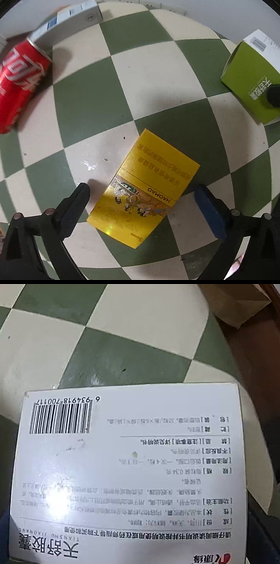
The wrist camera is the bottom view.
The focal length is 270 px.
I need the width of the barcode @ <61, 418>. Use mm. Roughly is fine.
12
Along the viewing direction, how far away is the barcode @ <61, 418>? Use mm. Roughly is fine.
97
